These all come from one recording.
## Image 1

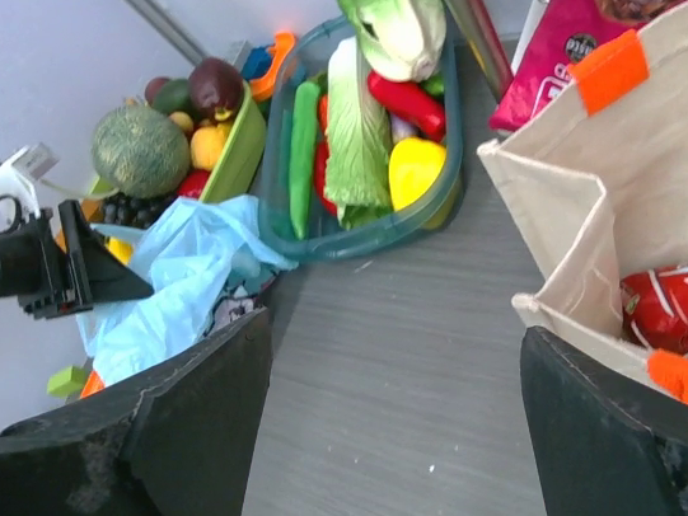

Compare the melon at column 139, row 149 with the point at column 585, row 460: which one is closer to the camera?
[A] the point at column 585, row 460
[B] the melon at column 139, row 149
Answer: A
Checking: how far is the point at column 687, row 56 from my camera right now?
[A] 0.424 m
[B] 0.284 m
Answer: B
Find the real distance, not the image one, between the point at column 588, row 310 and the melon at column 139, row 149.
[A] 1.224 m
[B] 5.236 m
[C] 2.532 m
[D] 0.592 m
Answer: D
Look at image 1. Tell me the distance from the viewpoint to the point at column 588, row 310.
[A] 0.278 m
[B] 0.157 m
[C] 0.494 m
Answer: A
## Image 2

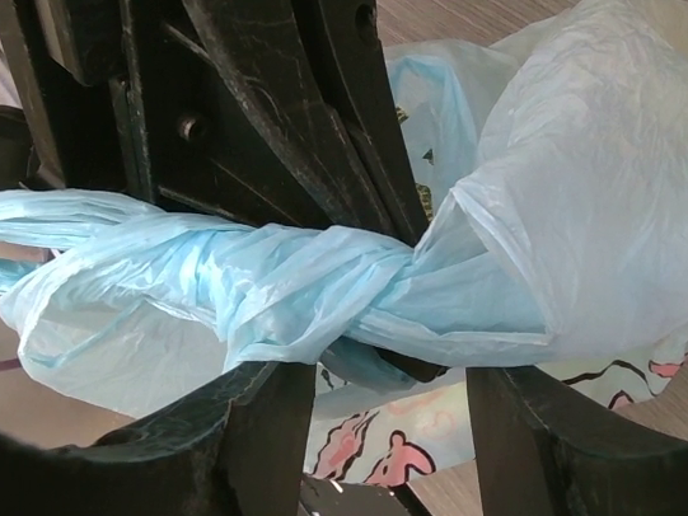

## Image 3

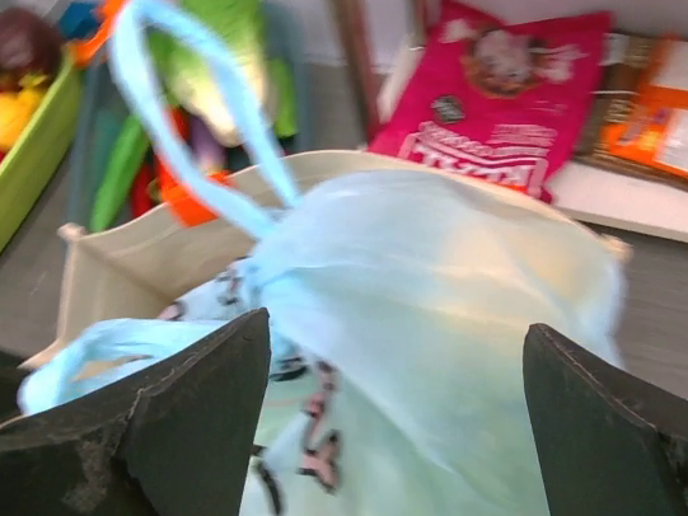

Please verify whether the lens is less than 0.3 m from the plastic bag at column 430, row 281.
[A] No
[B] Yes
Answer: B
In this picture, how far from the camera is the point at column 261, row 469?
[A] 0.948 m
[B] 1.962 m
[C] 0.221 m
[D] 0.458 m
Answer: C
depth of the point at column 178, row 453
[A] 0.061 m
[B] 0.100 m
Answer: B
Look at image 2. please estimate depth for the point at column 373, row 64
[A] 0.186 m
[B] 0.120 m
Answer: B
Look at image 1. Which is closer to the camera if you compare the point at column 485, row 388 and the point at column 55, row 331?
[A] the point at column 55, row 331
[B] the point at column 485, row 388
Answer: B
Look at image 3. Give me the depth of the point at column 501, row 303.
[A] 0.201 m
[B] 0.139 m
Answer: A
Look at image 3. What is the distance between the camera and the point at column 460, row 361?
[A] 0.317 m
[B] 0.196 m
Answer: B
